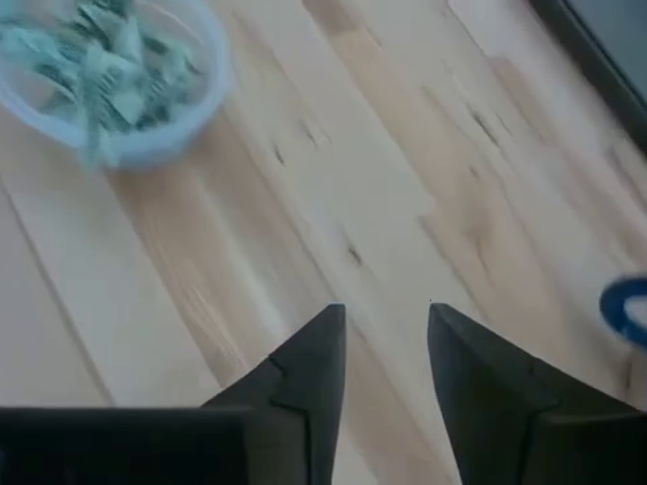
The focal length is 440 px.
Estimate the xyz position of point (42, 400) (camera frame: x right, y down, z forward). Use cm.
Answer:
(-12.5, 7.1, 20.0)

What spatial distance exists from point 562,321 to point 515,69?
21.6 centimetres

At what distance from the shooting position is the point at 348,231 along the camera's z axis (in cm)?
27.1

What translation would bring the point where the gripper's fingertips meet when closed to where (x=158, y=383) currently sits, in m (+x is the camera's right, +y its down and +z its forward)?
(-0.096, 0.049, 0.107)

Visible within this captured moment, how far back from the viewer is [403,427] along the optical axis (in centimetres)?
23.9

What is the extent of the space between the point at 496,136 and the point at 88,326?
0.301 metres

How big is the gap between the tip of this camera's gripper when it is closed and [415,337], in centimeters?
16.0

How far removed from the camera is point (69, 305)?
0.216 m

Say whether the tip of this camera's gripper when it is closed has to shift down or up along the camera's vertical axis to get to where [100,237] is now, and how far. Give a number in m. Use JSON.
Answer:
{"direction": "up", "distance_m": 0.022}

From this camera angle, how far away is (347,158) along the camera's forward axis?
288 mm

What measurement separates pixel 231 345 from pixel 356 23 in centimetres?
25.4

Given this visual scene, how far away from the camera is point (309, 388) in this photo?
6.5 cm

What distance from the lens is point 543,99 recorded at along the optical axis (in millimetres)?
364

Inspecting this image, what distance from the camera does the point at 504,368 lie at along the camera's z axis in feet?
0.229

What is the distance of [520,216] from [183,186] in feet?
0.761

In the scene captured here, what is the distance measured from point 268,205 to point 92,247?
0.095 m

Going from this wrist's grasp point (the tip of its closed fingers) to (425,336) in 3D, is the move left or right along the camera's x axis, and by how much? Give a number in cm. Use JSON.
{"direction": "right", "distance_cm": 4.5}

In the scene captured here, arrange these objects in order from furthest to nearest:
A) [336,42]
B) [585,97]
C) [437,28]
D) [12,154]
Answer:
[585,97] > [437,28] > [336,42] > [12,154]

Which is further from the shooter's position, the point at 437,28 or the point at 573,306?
the point at 437,28

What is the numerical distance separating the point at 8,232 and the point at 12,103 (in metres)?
0.067

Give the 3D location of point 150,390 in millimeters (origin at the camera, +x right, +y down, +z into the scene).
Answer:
(-83, 71, 213)

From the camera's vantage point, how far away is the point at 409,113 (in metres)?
0.317

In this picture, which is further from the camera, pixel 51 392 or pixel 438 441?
pixel 438 441

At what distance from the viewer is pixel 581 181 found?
34.4 cm

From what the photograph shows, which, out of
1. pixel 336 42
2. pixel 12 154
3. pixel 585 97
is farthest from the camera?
pixel 585 97

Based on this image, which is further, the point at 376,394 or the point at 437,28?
the point at 437,28

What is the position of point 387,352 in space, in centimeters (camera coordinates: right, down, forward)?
(3.7, 6.4, 25.1)
